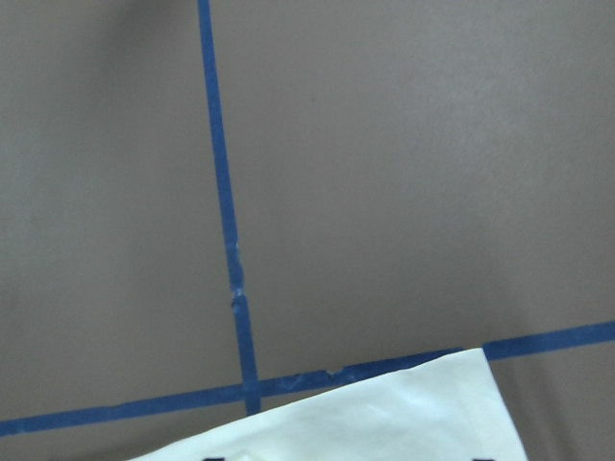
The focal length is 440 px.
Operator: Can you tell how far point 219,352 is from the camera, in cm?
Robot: Approximately 27.8 cm
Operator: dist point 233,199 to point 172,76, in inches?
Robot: Approximately 4.8 in
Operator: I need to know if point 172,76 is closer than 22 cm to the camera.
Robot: No
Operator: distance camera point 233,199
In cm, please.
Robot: Approximately 30.6 cm
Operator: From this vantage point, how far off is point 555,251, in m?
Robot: Approximately 0.249 m
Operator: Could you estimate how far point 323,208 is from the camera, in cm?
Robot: Approximately 28.9 cm
